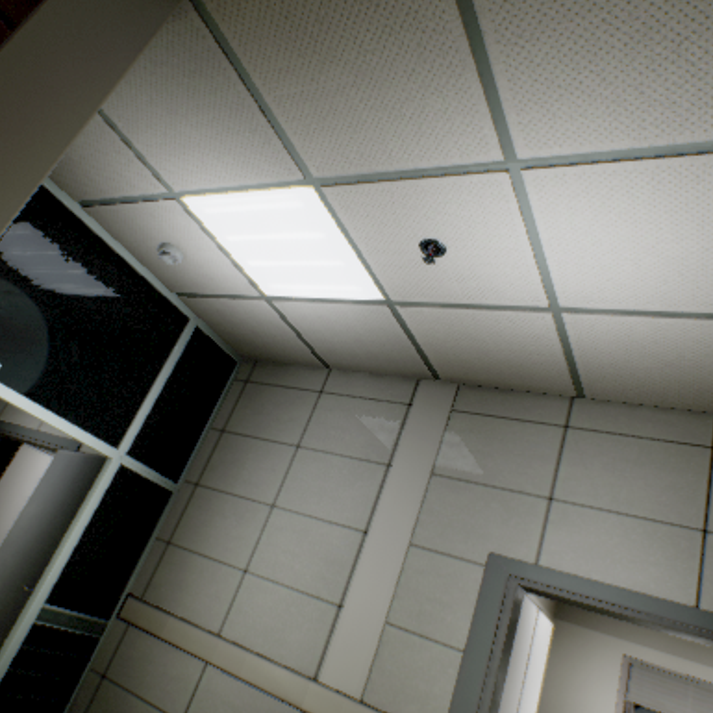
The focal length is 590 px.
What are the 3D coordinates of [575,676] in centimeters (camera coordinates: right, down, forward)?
(269, 393, 734)

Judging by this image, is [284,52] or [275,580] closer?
[284,52]

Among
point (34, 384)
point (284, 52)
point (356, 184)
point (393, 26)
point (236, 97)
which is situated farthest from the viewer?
point (34, 384)

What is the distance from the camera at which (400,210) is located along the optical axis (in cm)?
285

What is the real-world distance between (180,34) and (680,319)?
257cm

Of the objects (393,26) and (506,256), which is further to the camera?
(506,256)

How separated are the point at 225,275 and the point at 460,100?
7.64ft

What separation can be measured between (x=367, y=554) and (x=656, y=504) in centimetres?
177

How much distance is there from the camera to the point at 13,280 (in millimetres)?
3674

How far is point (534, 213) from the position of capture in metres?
2.56

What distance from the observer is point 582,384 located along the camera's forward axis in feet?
12.1

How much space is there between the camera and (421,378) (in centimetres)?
444

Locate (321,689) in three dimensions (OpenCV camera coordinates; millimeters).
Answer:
(-209, 1973, 3544)

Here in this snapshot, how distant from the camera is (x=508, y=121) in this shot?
2197 mm

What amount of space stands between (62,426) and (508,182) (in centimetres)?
326

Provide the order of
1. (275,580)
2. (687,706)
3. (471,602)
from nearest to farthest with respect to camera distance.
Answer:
(471,602) → (275,580) → (687,706)

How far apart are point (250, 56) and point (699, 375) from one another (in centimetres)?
273

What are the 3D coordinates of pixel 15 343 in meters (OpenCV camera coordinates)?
(-2.14, -0.08, 3.72)

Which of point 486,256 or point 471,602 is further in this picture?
point 471,602

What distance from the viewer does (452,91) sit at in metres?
2.17

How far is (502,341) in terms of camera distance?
141 inches

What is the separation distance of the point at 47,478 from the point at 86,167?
3.24 metres

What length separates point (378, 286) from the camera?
3547 millimetres
